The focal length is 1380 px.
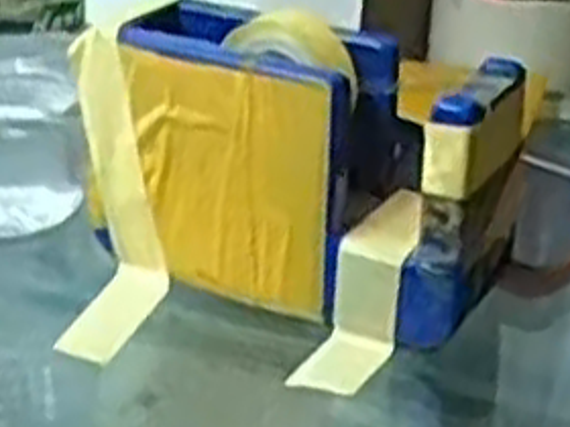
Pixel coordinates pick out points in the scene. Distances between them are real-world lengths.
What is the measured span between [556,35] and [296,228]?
10.75 inches

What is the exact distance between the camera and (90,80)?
44.2 cm

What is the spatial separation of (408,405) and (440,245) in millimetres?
59

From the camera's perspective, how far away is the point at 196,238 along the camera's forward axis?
1.442 feet

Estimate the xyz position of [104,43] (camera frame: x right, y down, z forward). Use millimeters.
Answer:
(-56, -53, 432)

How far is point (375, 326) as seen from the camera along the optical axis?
0.422 m

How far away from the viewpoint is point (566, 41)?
655 mm

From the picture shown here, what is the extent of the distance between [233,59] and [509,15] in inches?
9.87

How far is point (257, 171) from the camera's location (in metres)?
0.419

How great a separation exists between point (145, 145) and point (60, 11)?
0.058 meters

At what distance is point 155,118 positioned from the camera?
1.417 ft

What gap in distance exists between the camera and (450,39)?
2.241ft

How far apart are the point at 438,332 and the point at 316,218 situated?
0.164 feet

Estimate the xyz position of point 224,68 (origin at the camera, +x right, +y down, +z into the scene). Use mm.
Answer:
(-18, -44, 417)

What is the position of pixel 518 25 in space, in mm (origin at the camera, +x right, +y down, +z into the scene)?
(105, -85, 642)

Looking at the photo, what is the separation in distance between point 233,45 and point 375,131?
5.1 centimetres

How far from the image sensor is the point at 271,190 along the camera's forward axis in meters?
0.420

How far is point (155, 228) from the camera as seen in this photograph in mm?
447
